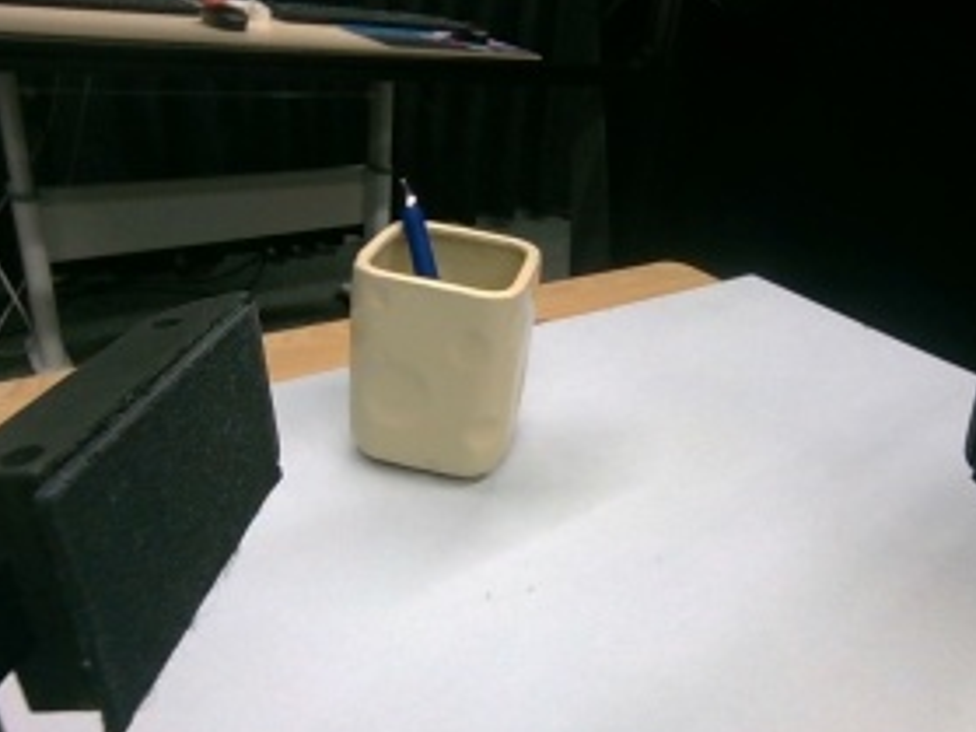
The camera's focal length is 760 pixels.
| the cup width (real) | 0.083 metres |
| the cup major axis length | 0.129 metres |
